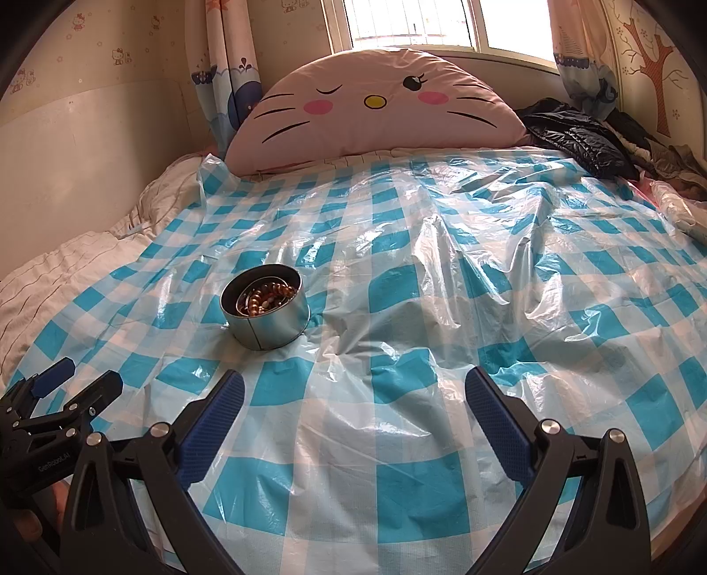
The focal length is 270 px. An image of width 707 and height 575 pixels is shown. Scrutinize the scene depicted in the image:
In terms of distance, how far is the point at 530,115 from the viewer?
0.68 metres

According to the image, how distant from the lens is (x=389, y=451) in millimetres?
158

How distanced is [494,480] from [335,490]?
0.10 m

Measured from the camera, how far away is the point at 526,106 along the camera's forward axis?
2.549 feet

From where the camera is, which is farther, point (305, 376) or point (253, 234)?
point (253, 234)

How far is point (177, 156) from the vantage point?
0.94m

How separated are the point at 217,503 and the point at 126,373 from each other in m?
0.23

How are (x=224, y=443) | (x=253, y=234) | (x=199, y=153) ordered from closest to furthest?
(x=224, y=443) → (x=253, y=234) → (x=199, y=153)

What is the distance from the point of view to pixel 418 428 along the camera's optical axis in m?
0.17

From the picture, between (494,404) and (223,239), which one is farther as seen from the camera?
(223,239)

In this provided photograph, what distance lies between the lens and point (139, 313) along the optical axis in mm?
328

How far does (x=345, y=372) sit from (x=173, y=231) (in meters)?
0.58

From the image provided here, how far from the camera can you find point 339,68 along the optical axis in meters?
0.71

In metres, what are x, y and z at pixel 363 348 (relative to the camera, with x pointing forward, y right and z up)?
(0.259, 0.008, -0.050)

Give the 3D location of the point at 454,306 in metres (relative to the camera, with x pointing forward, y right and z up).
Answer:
(0.260, 0.099, -0.009)

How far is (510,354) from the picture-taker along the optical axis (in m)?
0.22

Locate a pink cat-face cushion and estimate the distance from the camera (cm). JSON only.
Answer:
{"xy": [375, 105], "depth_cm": 73.4}

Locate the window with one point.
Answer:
(411, 22)

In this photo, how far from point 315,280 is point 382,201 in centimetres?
27.0
